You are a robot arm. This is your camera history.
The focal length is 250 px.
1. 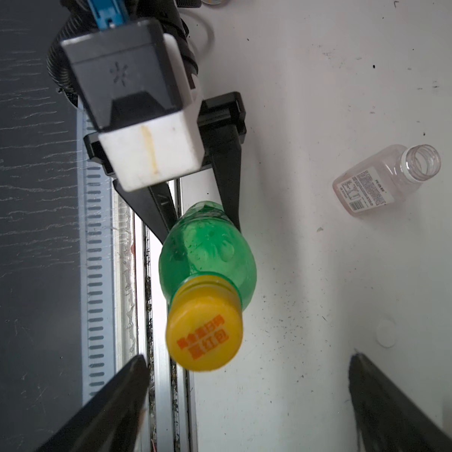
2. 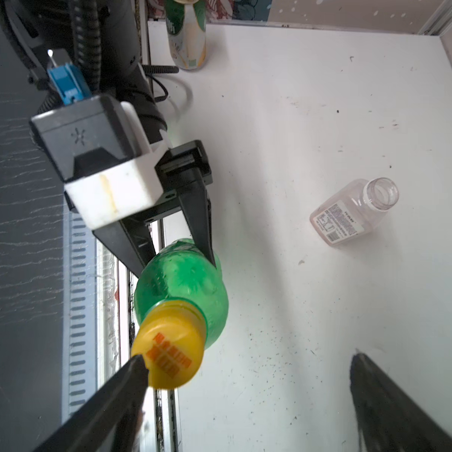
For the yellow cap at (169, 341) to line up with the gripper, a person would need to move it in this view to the right.
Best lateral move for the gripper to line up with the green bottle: left.
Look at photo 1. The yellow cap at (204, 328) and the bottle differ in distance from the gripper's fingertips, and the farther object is the bottle.
